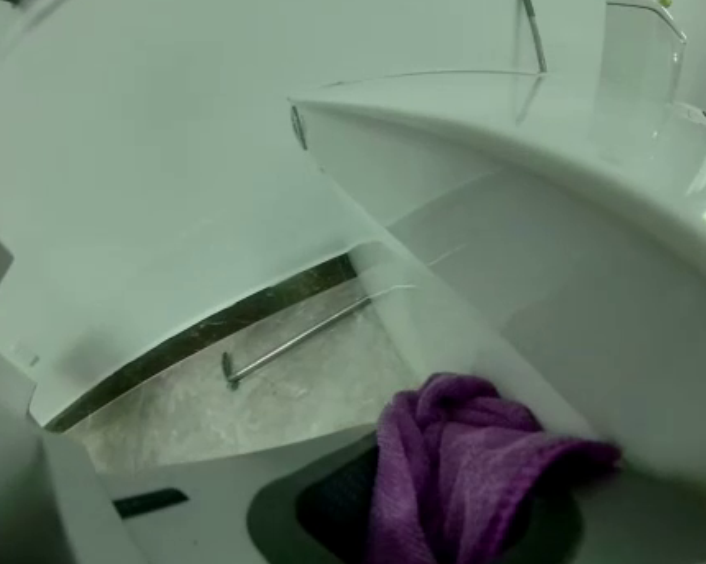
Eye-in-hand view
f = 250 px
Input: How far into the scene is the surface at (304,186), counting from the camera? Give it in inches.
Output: 24 inches.
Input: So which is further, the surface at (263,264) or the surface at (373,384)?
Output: The surface at (263,264).
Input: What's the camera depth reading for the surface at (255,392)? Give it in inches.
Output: 24 inches.
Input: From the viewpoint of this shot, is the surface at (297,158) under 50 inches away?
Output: Yes.
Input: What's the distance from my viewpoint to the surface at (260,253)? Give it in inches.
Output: 26 inches.
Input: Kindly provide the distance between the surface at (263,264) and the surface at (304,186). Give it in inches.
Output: 9 inches.
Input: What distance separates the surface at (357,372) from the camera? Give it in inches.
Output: 22 inches.
